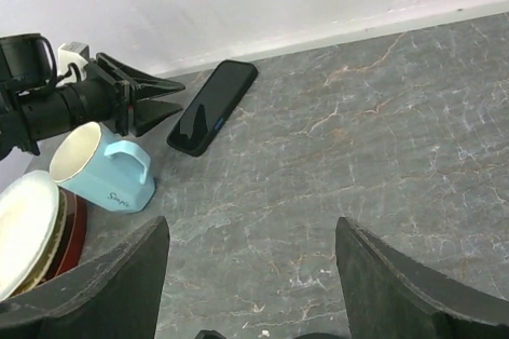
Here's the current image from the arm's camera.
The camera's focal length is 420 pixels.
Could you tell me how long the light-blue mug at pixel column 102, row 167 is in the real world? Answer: It's about 12.8 centimeters long.
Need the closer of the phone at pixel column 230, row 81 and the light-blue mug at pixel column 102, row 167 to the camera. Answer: I'd say the light-blue mug.
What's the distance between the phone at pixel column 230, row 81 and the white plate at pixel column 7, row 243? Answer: About 39.3 centimeters, straight-line.
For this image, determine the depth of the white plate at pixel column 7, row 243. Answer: The camera is 59.8 centimeters from the white plate at pixel column 7, row 243.
